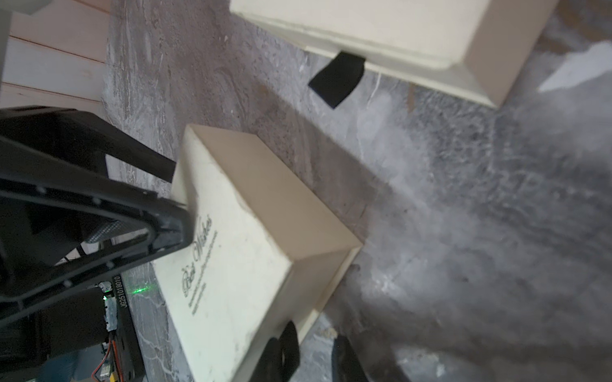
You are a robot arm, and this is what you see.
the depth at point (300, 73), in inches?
It's 5 in away.
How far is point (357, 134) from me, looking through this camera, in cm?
Around 10 cm.
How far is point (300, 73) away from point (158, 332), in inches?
approx 10 in
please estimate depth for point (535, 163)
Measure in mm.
Maybe 64 mm.
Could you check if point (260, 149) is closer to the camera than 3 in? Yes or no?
No
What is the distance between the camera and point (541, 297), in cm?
The depth is 6 cm.
